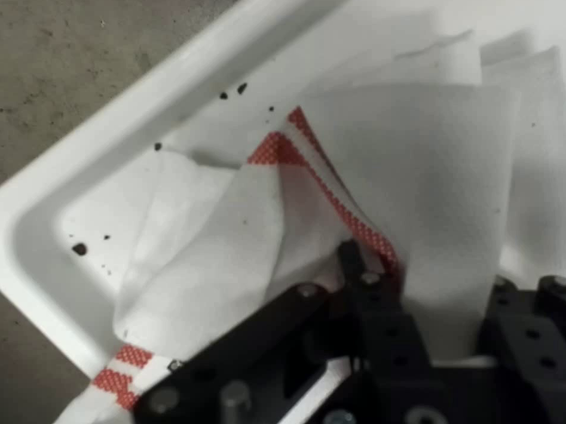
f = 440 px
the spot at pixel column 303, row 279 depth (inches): 6.2
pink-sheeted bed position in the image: not found
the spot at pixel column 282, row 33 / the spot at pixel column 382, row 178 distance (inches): 2.5
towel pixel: column 449, row 157
